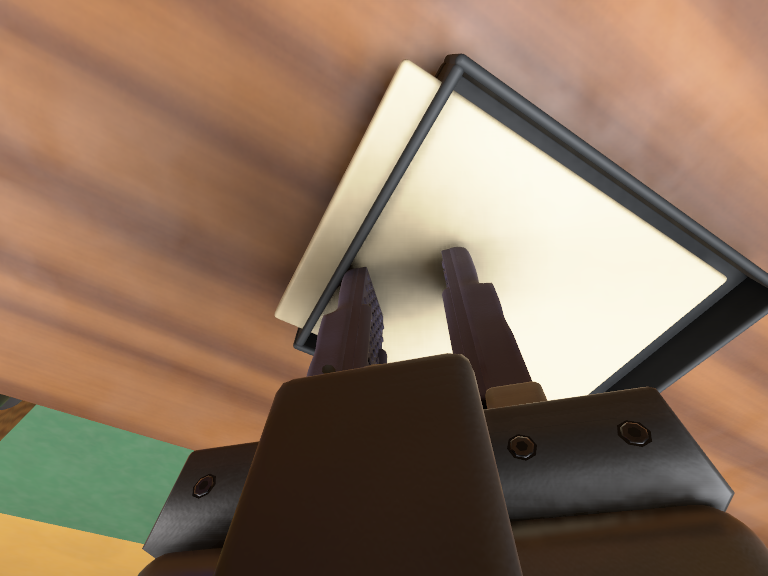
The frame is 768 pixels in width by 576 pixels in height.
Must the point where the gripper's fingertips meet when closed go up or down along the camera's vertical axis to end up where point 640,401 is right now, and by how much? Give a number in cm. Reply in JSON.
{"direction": "down", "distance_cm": 2.1}

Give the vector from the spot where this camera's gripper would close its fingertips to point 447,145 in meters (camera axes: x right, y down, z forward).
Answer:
(0.011, -0.049, -0.029)

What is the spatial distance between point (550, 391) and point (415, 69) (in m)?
0.166

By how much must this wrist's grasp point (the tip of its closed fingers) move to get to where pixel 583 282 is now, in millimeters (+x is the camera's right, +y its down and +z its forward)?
(75, -1, 2)

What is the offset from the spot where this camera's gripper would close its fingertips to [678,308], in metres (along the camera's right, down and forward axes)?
(0.123, 0.010, 0.010)

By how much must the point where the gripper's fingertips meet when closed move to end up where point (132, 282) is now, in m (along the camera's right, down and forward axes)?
(-0.136, -0.002, 0.024)

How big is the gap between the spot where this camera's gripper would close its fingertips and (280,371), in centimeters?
10.4

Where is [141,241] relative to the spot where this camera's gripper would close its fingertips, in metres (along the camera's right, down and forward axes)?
(-0.124, -0.020, 0.013)

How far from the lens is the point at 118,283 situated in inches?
7.18

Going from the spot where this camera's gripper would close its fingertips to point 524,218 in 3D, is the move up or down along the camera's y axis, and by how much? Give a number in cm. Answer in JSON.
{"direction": "up", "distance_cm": 2.6}

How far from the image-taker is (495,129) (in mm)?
127

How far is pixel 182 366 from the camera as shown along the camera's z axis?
21.2 cm

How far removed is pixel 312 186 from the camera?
0.158 m

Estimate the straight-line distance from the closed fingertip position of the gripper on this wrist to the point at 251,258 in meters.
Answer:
0.078

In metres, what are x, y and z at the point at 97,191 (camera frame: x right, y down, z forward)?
(-0.123, -0.041, 0.158)

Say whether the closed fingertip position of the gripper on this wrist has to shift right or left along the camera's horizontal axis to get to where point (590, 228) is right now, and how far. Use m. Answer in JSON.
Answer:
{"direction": "right", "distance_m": 0.071}

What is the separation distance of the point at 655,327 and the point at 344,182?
15.8 cm

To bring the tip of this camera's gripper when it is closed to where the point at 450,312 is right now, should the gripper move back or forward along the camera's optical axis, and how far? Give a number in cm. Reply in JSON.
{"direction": "back", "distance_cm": 4.3}

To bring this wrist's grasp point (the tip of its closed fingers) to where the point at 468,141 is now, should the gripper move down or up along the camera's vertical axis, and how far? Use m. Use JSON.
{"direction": "up", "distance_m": 0.050}

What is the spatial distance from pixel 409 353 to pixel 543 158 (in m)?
0.102
